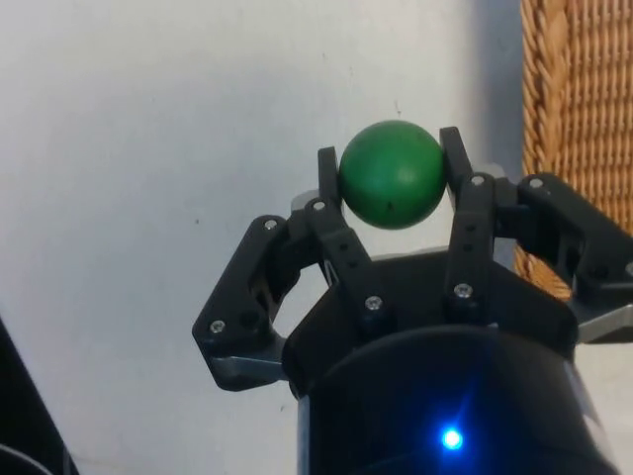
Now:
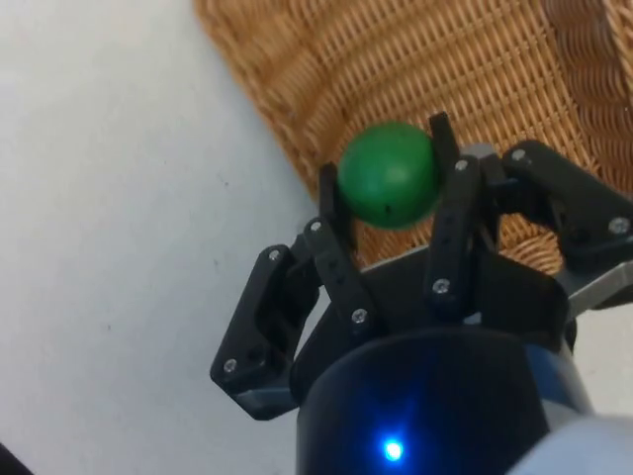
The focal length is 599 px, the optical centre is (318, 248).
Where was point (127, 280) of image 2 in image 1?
[243, 180]
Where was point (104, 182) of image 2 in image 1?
[276, 69]
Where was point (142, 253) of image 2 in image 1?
[275, 157]
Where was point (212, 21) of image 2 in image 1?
out of view
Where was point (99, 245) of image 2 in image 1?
[233, 135]
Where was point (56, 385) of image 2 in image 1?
[103, 270]
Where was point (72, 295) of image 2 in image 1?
[175, 179]
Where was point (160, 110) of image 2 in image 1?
[377, 13]
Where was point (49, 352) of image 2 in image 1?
[114, 233]
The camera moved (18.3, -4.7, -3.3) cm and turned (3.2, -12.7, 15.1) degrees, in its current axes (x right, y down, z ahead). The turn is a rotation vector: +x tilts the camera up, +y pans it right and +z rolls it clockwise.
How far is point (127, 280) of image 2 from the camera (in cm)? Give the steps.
Same point in image 1: (243, 180)
Lens distortion: small
Without the rotation = (243, 180) rotated by (-3.2, 12.7, -15.1) degrees = (364, 218)
Parallax in x = 364 - 127 = 237 px
Pixels from centre = 364 - 318 = 46 px
Depth = (focal length × move right - pixels from centre × move ahead) / parallax = (599 × 18.3 - 46 × (-3.3)) / 237 = (10961.7 - (-151.8)) / 237 = 11113.5 / 237 = 46.9 cm
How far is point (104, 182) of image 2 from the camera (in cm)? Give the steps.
Same point in image 1: (276, 69)
Lens distortion: small
Without the rotation = (276, 69) rotated by (-3.2, 12.7, -15.1) degrees = (367, 104)
Parallax in x = 367 - 104 = 263 px
Pixels from centre = 367 - 318 = 49 px
Depth = (focal length × move right - pixels from centre × move ahead) / parallax = (599 × 18.3 - 49 × (-3.3)) / 263 = (10961.7 - (-161.7)) / 263 = 11123.4 / 263 = 42.3 cm
